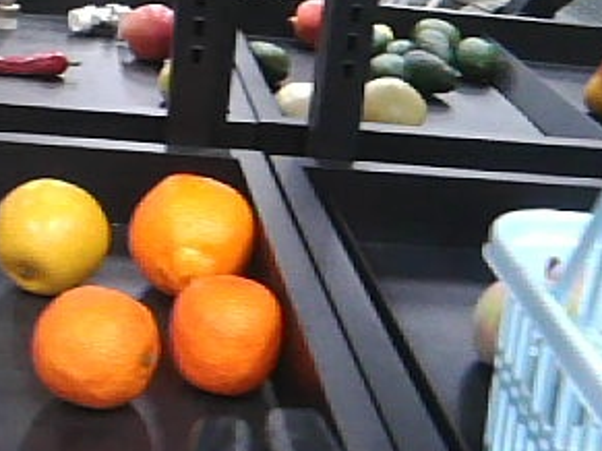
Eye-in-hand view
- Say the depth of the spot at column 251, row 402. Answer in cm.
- Depth: 64.9 centimetres.
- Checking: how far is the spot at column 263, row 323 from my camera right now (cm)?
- The depth is 63.1 centimetres.
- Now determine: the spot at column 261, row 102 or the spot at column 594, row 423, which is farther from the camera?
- I think the spot at column 261, row 102.
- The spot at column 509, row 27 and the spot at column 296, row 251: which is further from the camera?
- My answer is the spot at column 509, row 27.
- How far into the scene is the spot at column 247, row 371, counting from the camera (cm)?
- 62.7 centimetres or so.
